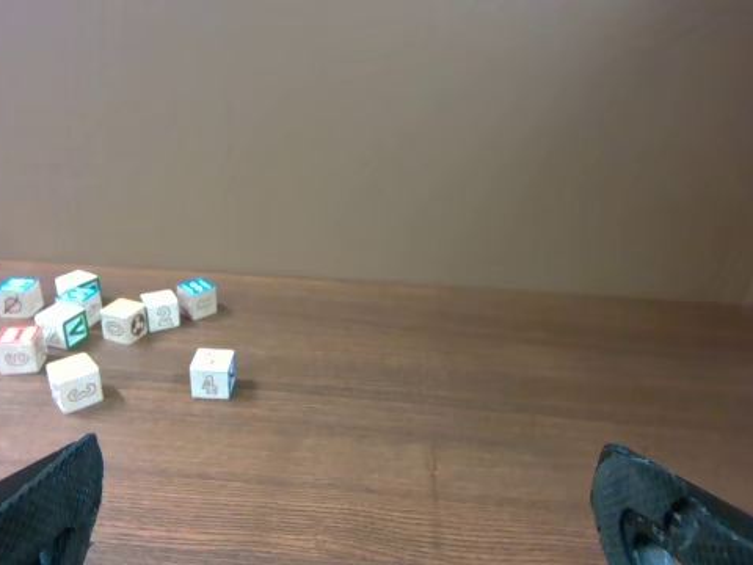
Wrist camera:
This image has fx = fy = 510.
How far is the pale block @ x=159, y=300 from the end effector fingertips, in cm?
44.3 centimeters.
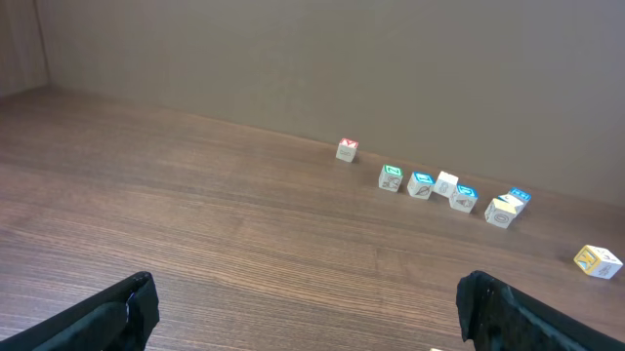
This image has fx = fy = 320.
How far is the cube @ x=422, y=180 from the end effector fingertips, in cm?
44.1 centimeters.
